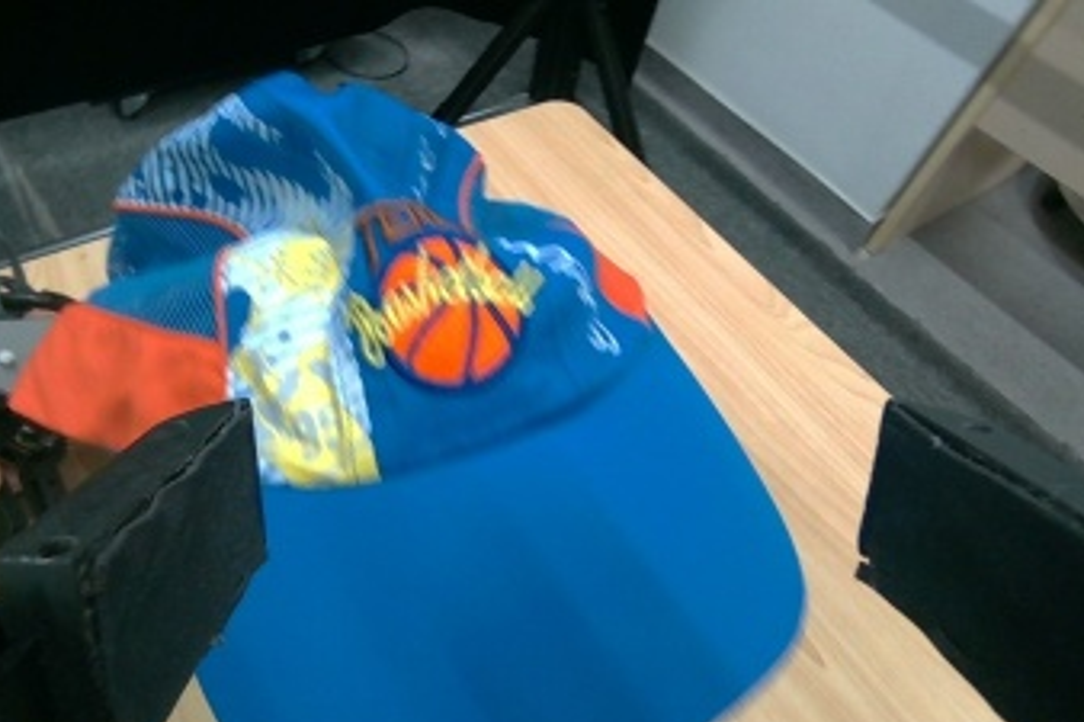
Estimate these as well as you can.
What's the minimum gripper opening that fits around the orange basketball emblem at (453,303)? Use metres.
0.032 m
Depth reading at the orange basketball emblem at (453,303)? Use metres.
0.150 m
